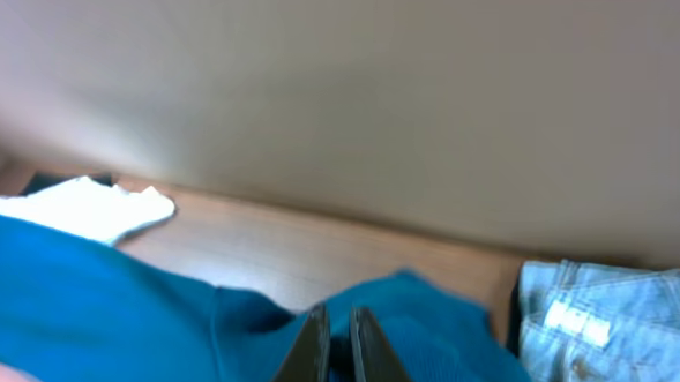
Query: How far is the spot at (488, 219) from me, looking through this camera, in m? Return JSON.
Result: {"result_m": 0.383}
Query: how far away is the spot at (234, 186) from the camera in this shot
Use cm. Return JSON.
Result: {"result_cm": 55.3}
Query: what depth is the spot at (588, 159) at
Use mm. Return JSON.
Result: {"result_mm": 259}
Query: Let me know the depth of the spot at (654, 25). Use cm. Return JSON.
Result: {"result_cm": 16.5}
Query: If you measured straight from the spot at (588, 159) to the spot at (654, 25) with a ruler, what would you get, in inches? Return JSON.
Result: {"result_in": 4.4}
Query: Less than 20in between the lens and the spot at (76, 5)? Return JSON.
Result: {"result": true}
